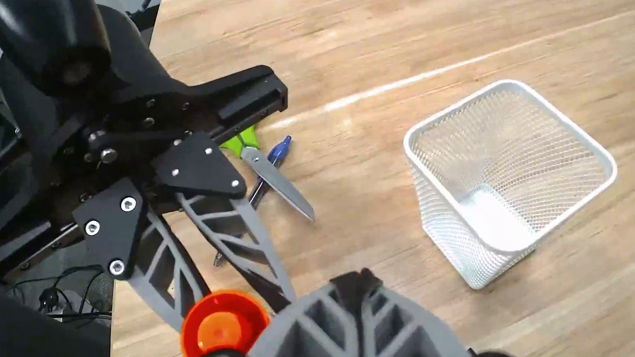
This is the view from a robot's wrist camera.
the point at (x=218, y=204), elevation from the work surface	17.0cm
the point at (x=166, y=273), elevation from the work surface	16.5cm
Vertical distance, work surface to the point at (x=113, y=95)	20.9cm
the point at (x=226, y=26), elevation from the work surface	0.0cm
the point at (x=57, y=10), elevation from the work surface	24.6cm
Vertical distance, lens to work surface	29.3cm
